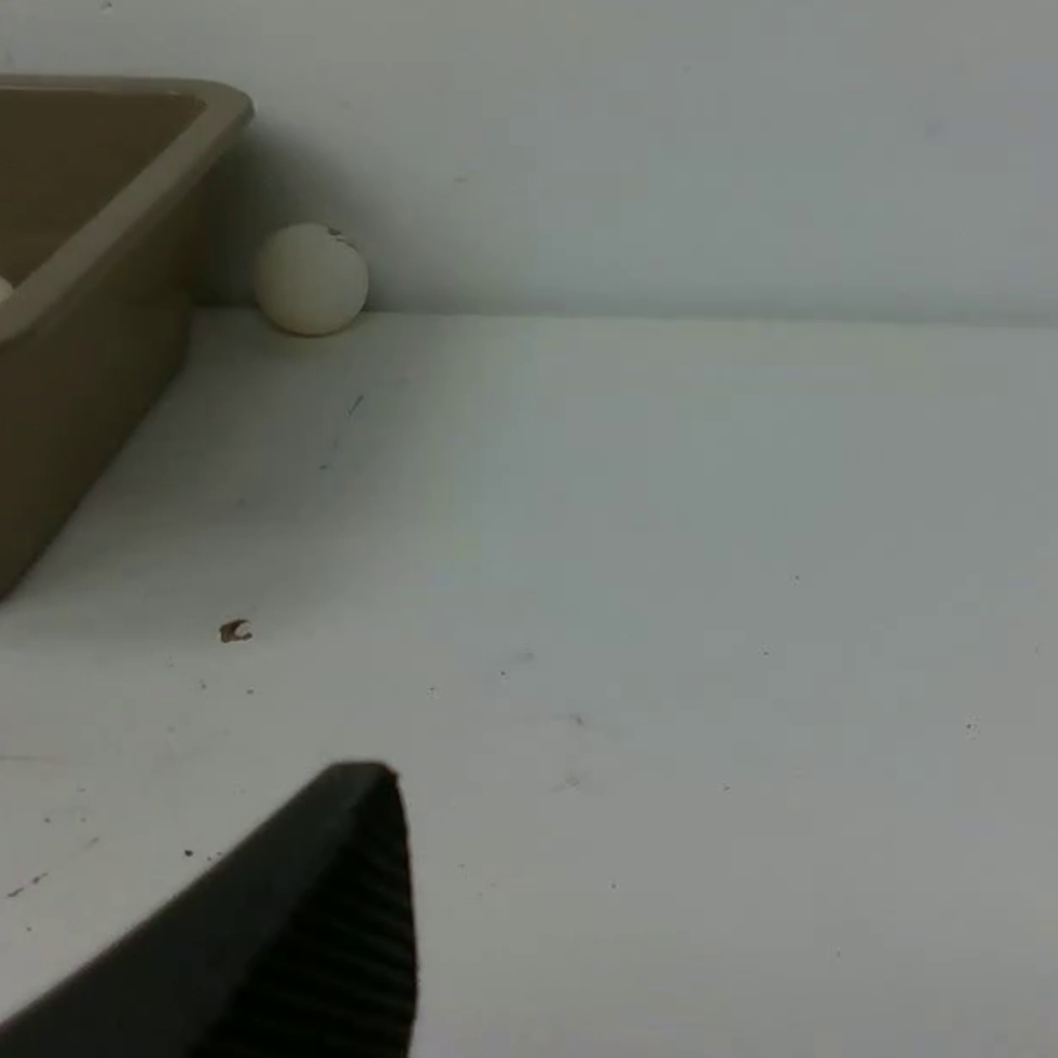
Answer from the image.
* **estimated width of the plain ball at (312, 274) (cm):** 4
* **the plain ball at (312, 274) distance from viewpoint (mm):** 571
